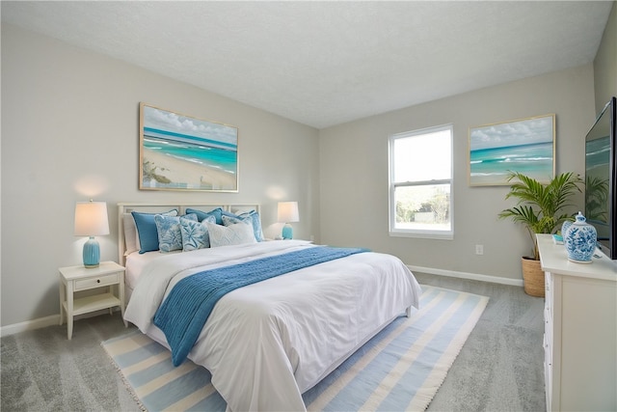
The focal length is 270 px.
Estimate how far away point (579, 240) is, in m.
1.312
